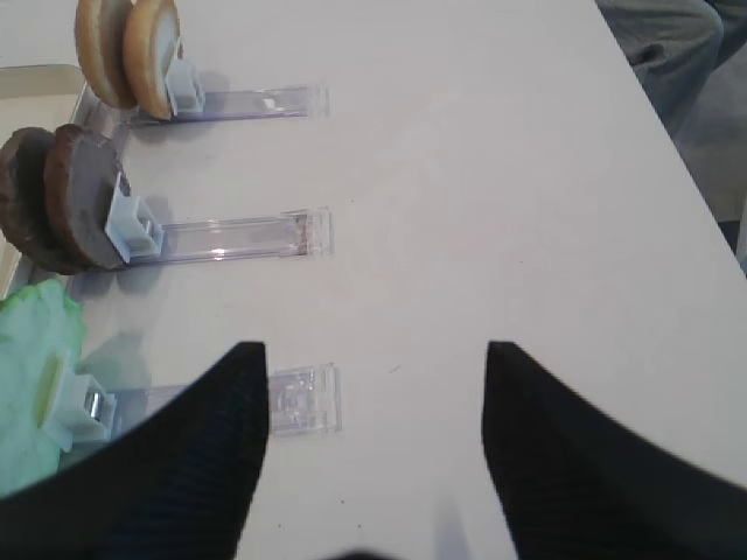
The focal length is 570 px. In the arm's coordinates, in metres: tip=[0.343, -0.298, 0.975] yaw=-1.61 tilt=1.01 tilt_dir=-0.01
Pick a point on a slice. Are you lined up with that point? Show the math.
Slice: at (99, 18)
Where the gripper would land if lowered straight down: (388, 544)
Error right in the picture ≈ -0.165 m
Error up in the picture ≈ 0.263 m
Picture right, in the arm's axes = (cos(yaw), sin(yaw)) = (cos(-1.61), sin(-1.61)) = (-0.039, -0.999)
Picture up, in the arm's axes = (-sin(yaw), cos(yaw)) = (0.999, -0.039)
Move = error right × picture right + error up × picture up = -0.165 × (-0.039, -0.999) + 0.263 × (0.999, -0.039) = (0.269, 0.155) m
Target = tip + move = (0.343, -0.298) + (0.269, 0.155) = (0.612, -0.143) m
Distance to move = √(0.269² + 0.155²) = 0.310 m
Lined up (within 0.02 m)? 0.310 ≥ 0.02, so no
